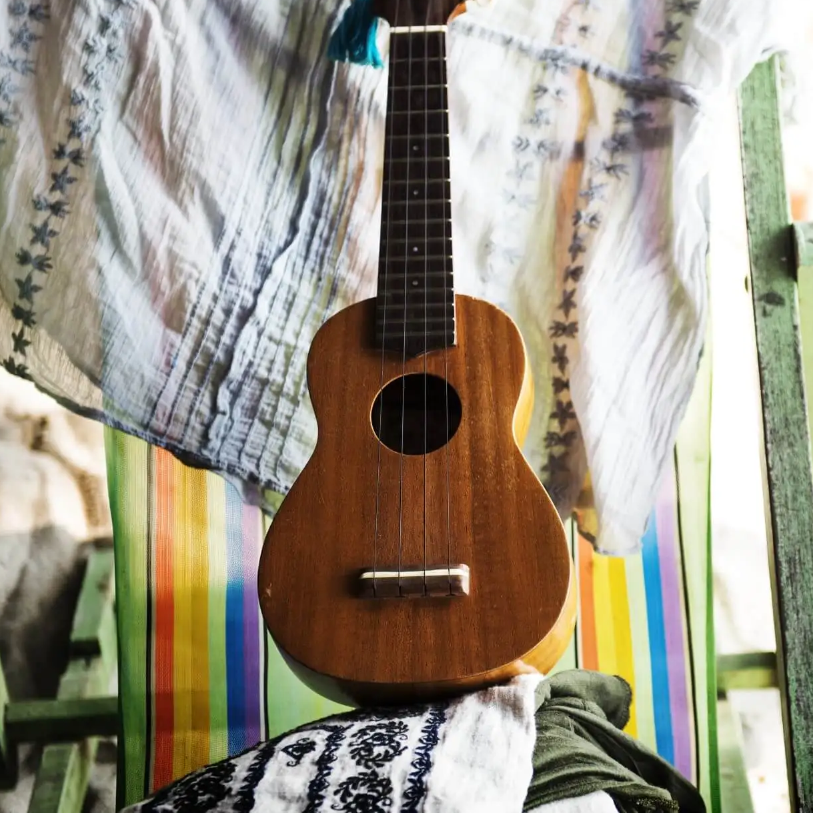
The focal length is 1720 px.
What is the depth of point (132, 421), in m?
1.21
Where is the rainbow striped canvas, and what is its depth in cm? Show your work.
Location: (259, 697)
Opposite edges: (118, 614), (706, 640)
Apparent span = sqrt((706 - 118)^2 + (640 - 614)^2) = 589 px
Actual span: about 41.6 cm
Depth = focal length * actual span / apparent span = 1720 * 41.6 / 589 = 121.5 cm
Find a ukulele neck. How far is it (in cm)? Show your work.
Location: (415, 201)
Opposite edges: (415, 354), (417, 26)
Apparent span = sqrt((417 - 415)^2 + (354 - 26)^2) = 328 px
Actual span: about 21.6 cm
Depth = focal length * actual span / apparent span = 1720 * 21.6 / 328 = 113.3 cm
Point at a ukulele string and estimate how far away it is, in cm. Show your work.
Location: (379, 313)
Opposite edges: (375, 593), (395, 16)
Apparent span = sqrt((395 - 375)^2 + (593 - 16)^2) = 577 px
Actual span: about 37.6 cm
Depth = focal length * actual span / apparent span = 1720 * 37.6 / 577 = 112.1 cm
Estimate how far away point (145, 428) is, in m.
1.21
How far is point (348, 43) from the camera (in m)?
1.19
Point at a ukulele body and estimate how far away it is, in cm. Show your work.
Location: (417, 522)
Opposite edges: (409, 701), (456, 295)
Apparent span = sqrt((456 - 409)^2 + (701 - 295)^2) = 409 px
Actual span: about 24.9 cm
Depth = focal length * actual span / apparent span = 1720 * 24.9 / 409 = 104.7 cm
